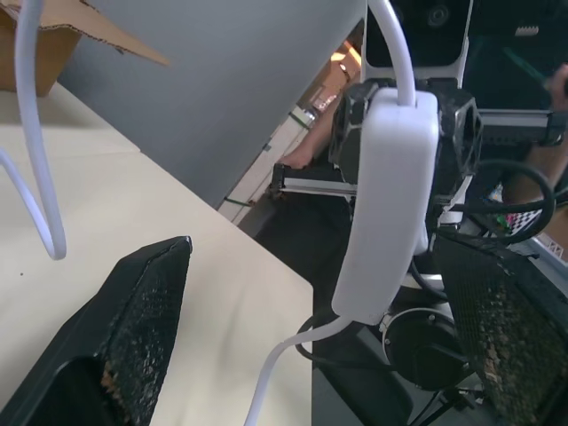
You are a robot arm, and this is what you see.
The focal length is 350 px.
distant one of the spot at pixel <374, 126>, the spot at pixel <216, 319>: The spot at pixel <216, 319>.
the switch @ <386, 199> depth: 69 millimetres.
the switch @ <386, 199> ↔ the spot at pixel <216, 319> distance: 325 millimetres.
sensor-to-spot at pixel <366, 31> distance: 156 millimetres.
depth to the spot at pixel <357, 311>: 90 millimetres.
